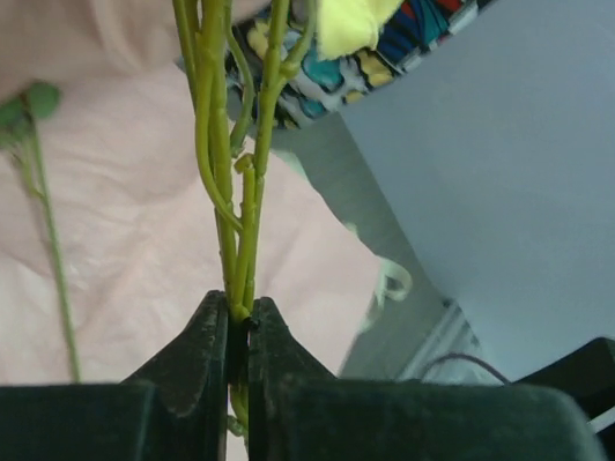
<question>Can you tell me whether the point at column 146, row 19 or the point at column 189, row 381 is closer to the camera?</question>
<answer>The point at column 189, row 381</answer>
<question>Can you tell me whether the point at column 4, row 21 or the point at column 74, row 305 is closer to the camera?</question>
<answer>The point at column 4, row 21</answer>
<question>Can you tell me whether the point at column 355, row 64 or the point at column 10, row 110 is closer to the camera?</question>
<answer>The point at column 10, row 110</answer>
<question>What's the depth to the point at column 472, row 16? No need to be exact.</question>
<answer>22 inches</answer>
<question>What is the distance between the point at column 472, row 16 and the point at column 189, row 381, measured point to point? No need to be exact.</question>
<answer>22 inches</answer>
